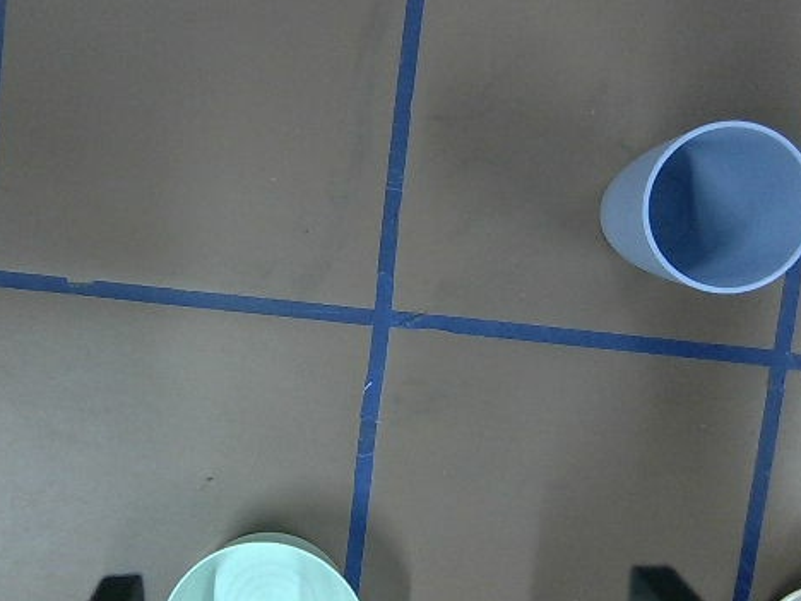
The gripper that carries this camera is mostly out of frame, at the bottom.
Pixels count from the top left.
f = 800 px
Prompt: Self-check: in my camera frame, up or down to aim at the free cup @ <714, 211>?
Options: up | down
Response: up

Prompt: With 600 mm more along my pointing direction, would I still be short of the free cup @ <714, 211>?
Options: Yes | No
Response: No

Prompt: Which way is the free cup @ <714, 211>, left or right of the gripper jaws?
Options: left | right
Response: right

